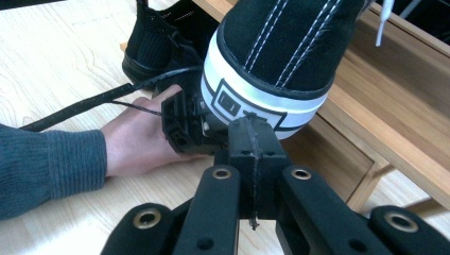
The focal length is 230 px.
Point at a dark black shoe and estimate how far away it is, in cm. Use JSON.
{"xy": [280, 39], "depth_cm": 12.3}
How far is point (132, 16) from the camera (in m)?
0.482
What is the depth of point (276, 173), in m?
0.079
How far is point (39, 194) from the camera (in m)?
0.207
